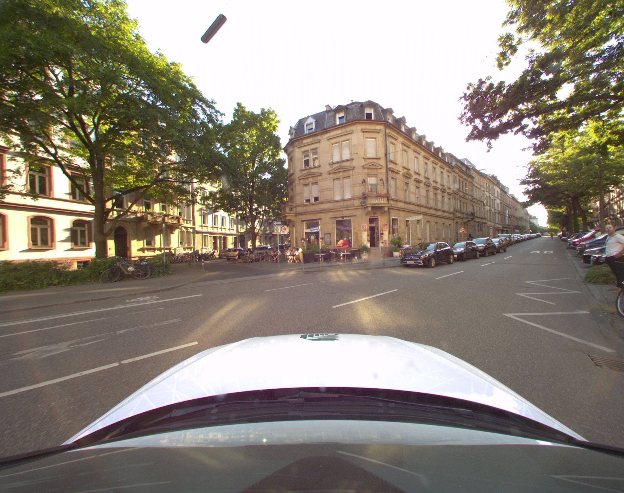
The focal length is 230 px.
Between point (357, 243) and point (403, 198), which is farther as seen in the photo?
point (403, 198)

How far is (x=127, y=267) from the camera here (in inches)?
483

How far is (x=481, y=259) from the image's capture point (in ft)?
56.8

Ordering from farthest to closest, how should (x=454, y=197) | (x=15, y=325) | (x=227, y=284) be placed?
(x=454, y=197)
(x=227, y=284)
(x=15, y=325)

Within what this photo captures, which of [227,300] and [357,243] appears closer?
[227,300]

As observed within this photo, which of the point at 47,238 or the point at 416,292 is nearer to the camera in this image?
the point at 416,292

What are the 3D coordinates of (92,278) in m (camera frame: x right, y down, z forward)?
(-10.57, 1.56, 11.01)

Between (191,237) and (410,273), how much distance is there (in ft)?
99.6

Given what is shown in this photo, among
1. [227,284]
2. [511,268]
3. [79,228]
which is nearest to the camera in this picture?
[227,284]

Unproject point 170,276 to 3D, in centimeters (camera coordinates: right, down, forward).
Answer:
(-835, 174, 1331)

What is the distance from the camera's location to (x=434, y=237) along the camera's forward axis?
29.7 metres

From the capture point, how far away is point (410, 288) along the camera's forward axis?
7489 millimetres

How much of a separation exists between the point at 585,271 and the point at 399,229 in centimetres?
1552

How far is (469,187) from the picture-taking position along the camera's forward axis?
42083 millimetres

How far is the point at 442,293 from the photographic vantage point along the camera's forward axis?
6.79m

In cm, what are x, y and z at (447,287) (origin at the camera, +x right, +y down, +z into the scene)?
(424, 135, 755)

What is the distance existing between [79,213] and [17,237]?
13.4 ft

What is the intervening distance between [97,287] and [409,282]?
1309 cm

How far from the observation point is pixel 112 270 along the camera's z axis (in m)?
11.0

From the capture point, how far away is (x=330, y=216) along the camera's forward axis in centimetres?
2288

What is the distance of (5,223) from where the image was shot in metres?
15.4

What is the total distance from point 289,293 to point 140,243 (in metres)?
24.7

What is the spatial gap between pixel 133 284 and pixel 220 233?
96.2ft
